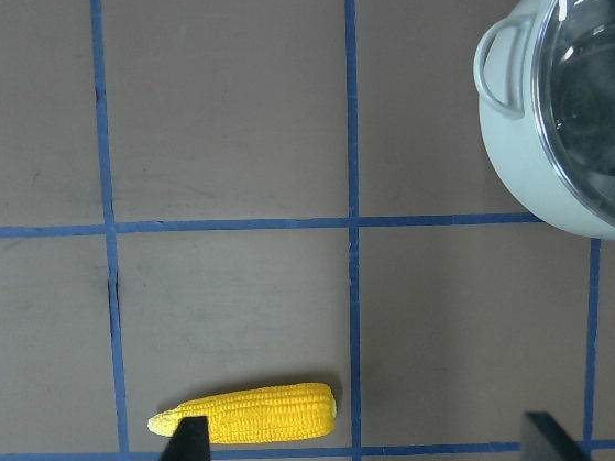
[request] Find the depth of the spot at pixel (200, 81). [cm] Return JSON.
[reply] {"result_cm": 49.5}
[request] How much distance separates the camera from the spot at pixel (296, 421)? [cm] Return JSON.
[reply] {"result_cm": 47.3}
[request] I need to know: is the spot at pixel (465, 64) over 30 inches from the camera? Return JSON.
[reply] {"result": false}
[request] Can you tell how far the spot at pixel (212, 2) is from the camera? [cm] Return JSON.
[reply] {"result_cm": 48.9}
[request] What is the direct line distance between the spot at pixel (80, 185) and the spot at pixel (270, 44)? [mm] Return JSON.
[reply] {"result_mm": 230}
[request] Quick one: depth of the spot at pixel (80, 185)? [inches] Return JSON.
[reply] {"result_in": 20.0}
